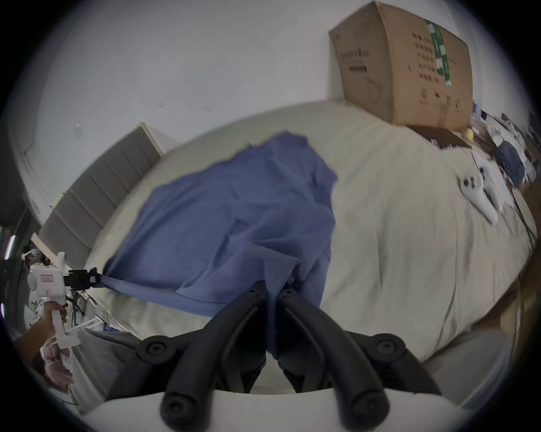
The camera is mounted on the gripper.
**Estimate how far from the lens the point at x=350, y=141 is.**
Maybe 14.7 in.

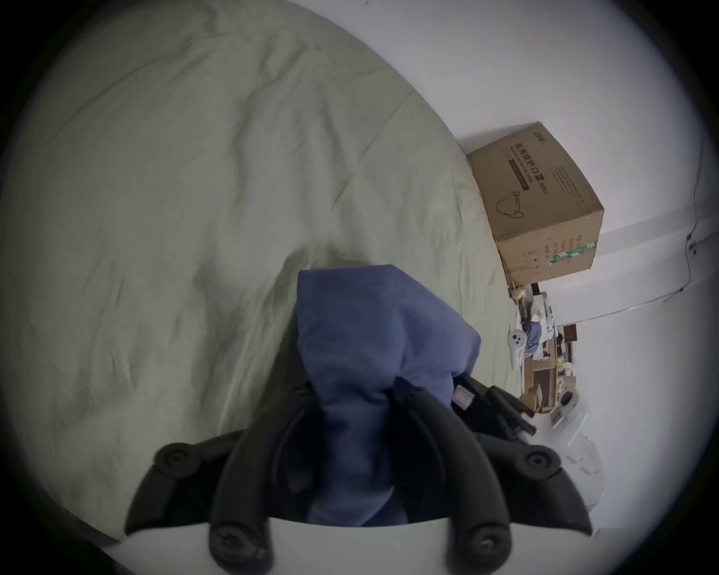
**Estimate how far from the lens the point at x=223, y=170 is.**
Maybe 3.8 in.

